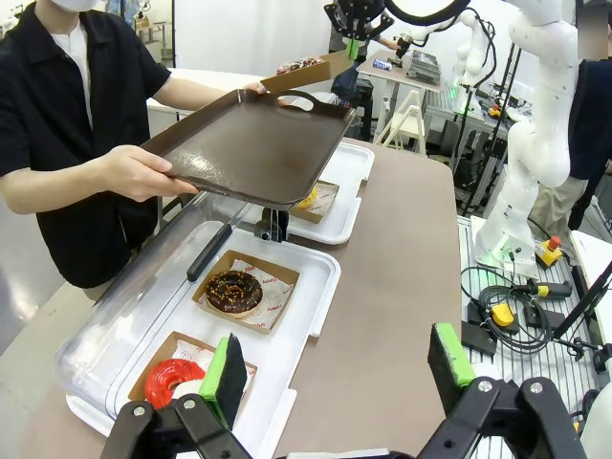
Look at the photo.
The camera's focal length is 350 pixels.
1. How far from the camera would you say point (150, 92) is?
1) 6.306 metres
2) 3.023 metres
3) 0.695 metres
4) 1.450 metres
3
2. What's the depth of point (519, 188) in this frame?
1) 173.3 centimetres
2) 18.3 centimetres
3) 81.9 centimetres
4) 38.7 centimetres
3
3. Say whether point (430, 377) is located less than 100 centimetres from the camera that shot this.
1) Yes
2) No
1
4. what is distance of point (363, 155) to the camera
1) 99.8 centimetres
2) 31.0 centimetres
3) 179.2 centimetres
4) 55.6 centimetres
1
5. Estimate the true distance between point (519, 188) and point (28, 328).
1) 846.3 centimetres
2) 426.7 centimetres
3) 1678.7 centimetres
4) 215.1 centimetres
4
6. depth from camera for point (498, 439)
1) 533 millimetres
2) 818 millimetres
1
